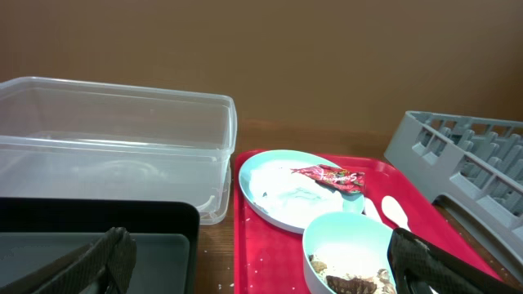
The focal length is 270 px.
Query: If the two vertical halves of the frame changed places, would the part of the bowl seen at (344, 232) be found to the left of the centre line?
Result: yes
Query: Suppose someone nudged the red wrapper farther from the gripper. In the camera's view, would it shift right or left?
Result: right
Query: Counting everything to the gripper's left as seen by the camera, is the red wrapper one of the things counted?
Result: no
